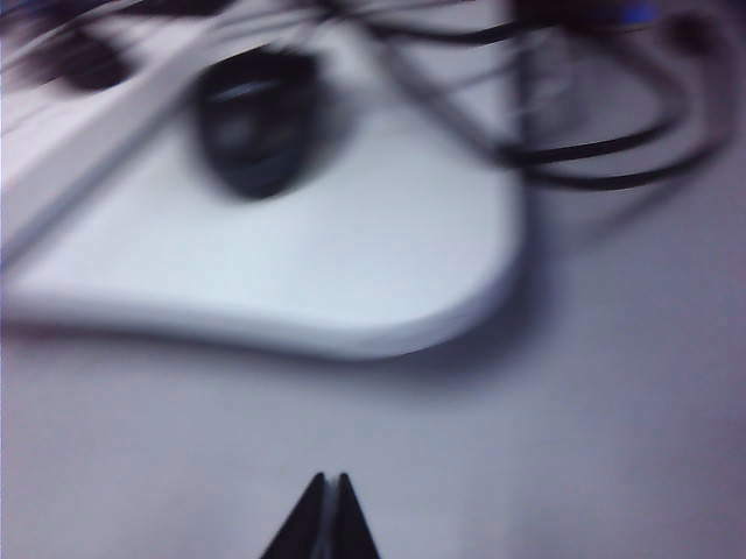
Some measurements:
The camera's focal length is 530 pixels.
[request] What gripper opening do I need for the mouse in meters?
[reply] 0.058
[request] What's the range from the camera to the mouse in meters?
[reply] 0.215
